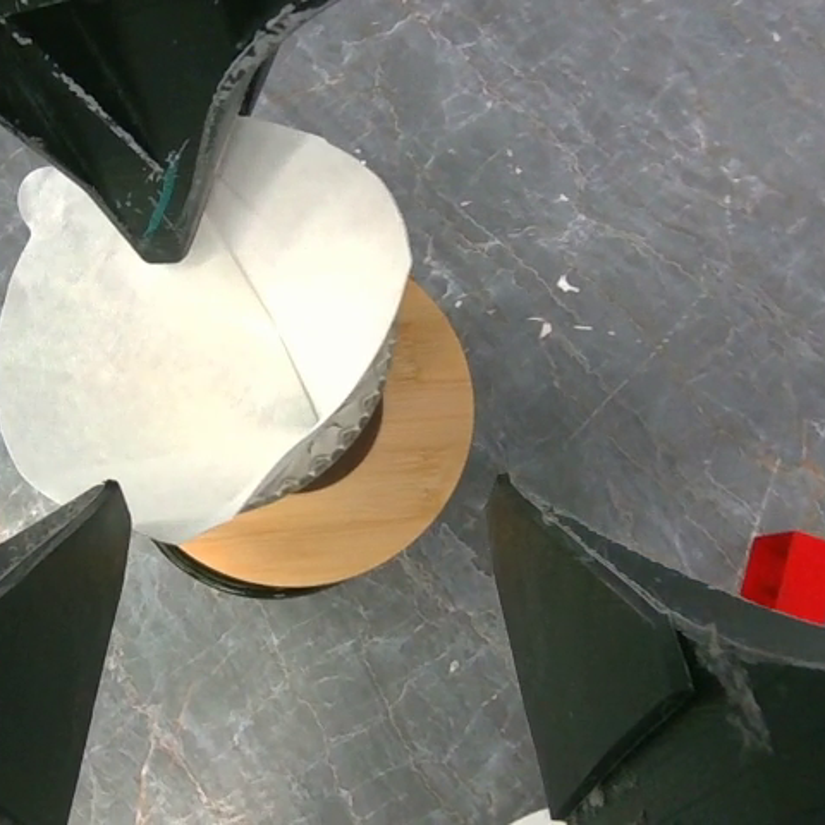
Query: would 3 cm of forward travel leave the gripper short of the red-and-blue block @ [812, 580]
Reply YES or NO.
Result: YES
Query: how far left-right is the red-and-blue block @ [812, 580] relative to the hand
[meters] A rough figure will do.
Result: right by 0.19
